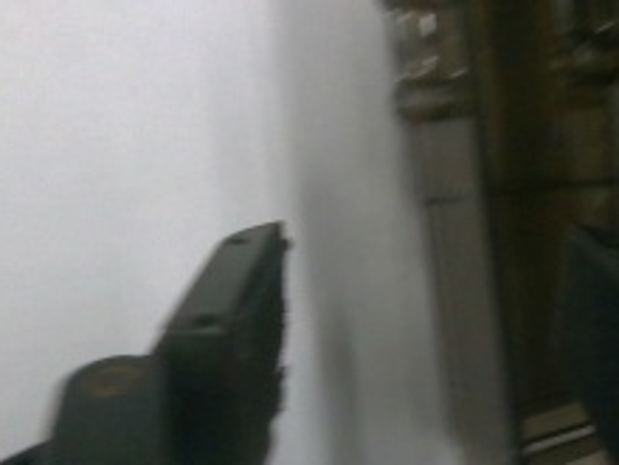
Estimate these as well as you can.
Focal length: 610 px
What is the true 3D distance from the point at <440, 463> to the point at <170, 226>? -> 115 mm
please estimate depth for the point at <611, 32> -> 108 mm
How long would a straight line from the point at <611, 32> to the point at <308, 116> be? -> 95 mm
How far away from the viewer does the point at <302, 387> sit? -> 185 mm
How much distance separates the camera from the point at <308, 116>? -> 184 mm
Need depth of the point at <440, 463> from the camera. -> 197 mm
